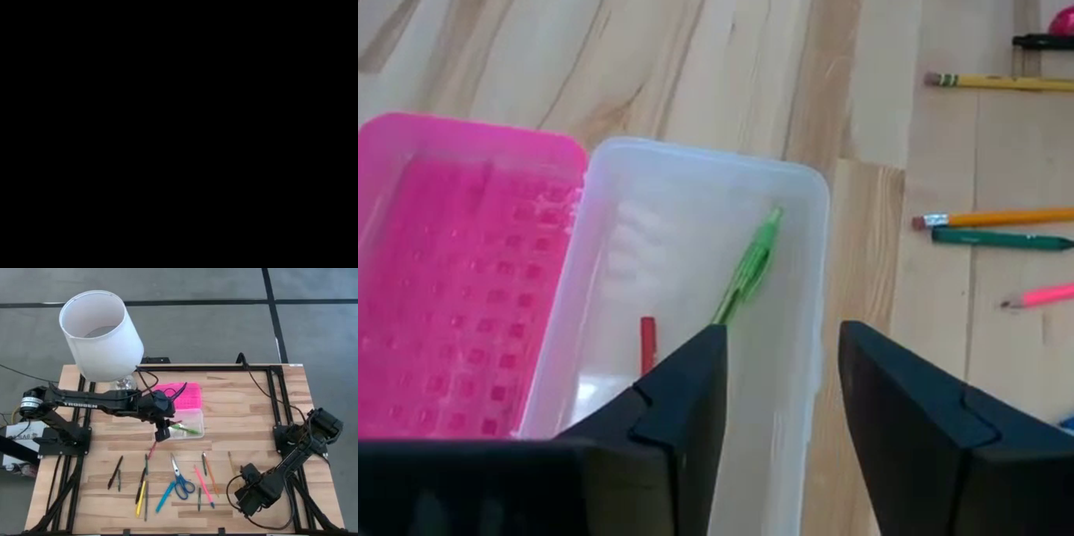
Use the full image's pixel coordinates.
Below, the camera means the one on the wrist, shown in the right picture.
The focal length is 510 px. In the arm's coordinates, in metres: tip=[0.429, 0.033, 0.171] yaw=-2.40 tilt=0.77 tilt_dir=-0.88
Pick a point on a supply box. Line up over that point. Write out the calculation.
Supply box: pixel (783, 194)
Going straight down, the gripper lands at: (747, 426)
Gap right in the picture ≈ 0.021 m
Gap up in the picture ≈ 0.130 m
Picture right, in the arm's axes = (cos(yaw), sin(yaw)) = (cos(-2.40), sin(-2.40)) = (-0.737, -0.675)
Picture up, in the arm's axes = (-sin(yaw), cos(yaw)) = (0.675, -0.737)
Move = gap right × picture right + gap up × picture up = 0.021 × (-0.737, -0.675) + 0.130 × (0.675, -0.737) = (0.072, -0.110) m
Goal = tip + move = (0.429, 0.033) + (0.072, -0.110) = (0.501, -0.077) m
Distance to move = √(0.072² + (-0.110)²) = 0.131 m
Already lined up (within 0.02 m)? 0.131 ≥ 0.02, so no
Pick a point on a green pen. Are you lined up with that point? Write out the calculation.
Green pen: pixel (751, 266)
Going straight down, the gripper lands at: (747, 426)
Gap right in the picture ≈ 0.002 m
Gap up in the picture ≈ 0.085 m
Picture right, in the arm's axes = (cos(yaw), sin(yaw)) = (cos(-2.40), sin(-2.40)) = (-0.737, -0.675)
Picture up, in the arm's axes = (-sin(yaw), cos(yaw)) = (0.675, -0.737)
Move = gap right × picture right + gap up × picture up = 0.002 × (-0.737, -0.675) + 0.085 × (0.675, -0.737) = (0.056, -0.064) m
Goal = tip + move = (0.429, 0.033) + (0.056, -0.064) = (0.485, -0.031) m
Distance to move = √(0.056² + (-0.064)²) = 0.085 m
Lined up (within 0.02 m)? 0.085 ≥ 0.02, so no
